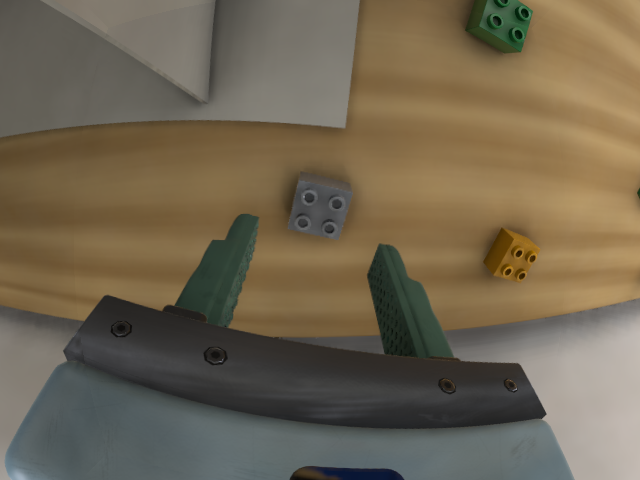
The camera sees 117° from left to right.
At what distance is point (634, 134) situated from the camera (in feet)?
0.546

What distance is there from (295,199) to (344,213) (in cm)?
3.0

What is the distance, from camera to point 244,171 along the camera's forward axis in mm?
190

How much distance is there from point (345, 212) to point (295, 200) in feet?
0.098

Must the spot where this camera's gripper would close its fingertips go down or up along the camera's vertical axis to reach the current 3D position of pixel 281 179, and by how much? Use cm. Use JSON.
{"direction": "up", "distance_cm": 4.1}

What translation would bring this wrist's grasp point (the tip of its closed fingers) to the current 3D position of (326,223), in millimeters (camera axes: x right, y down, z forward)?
(6, -13, 29)

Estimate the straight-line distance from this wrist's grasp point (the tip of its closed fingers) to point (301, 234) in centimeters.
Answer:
5.9

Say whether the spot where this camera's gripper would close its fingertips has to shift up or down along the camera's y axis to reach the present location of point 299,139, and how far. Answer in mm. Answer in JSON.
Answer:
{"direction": "up", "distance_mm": 64}

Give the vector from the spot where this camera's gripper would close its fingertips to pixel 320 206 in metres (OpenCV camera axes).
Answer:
(0.002, -0.023, 0.028)

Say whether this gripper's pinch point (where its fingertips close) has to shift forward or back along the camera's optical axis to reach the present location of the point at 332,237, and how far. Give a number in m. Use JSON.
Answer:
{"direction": "forward", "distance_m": 0.038}

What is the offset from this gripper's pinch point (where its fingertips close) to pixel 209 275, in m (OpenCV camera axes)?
(-0.033, 0.008, -0.057)

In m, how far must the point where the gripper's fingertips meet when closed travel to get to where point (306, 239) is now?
0.060

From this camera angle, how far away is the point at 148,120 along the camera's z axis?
16.9 cm

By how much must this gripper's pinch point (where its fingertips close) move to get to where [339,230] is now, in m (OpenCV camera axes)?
(0.014, -0.009, 0.035)

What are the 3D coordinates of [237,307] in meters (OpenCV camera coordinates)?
(-0.066, 0.054, 0.240)

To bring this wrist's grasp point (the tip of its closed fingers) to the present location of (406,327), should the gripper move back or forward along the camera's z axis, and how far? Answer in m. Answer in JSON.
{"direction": "back", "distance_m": 0.053}

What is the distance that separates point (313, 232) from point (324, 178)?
34 mm

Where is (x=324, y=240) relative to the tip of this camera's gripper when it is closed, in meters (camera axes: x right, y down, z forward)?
(0.005, -0.003, 0.060)

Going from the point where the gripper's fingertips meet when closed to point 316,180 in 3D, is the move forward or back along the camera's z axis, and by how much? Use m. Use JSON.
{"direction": "forward", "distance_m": 0.028}

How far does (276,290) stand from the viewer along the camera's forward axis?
23.2 cm
